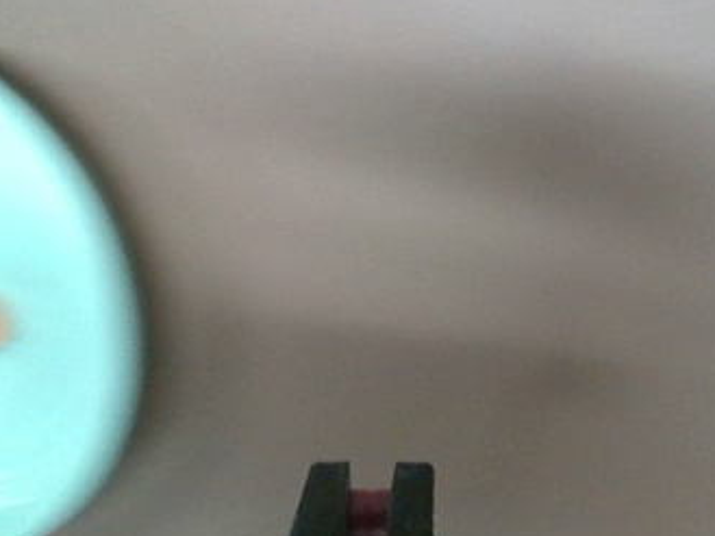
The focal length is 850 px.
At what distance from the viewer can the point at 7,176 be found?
0.947ft

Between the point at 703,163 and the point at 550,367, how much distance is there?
0.263 ft

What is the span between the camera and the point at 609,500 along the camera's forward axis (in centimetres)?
28.1

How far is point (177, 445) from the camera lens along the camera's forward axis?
31.4cm

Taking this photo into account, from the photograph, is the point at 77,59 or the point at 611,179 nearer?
the point at 611,179

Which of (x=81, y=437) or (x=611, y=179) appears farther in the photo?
(x=81, y=437)

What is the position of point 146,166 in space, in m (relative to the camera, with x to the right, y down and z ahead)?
(-0.069, -0.034, 0.281)

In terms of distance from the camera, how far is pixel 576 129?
0.24 metres

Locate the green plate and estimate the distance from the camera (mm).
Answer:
(44,207), 288 mm

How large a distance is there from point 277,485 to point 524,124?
0.509 feet

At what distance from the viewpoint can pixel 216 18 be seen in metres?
0.26

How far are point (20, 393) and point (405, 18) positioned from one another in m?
0.19

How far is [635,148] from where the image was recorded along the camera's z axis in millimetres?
242

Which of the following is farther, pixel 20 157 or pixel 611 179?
pixel 20 157

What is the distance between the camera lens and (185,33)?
264 mm

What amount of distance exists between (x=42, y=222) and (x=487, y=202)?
149mm

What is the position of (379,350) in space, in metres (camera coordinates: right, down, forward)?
(0.008, 0.027, 0.283)

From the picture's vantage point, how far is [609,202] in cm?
24.9
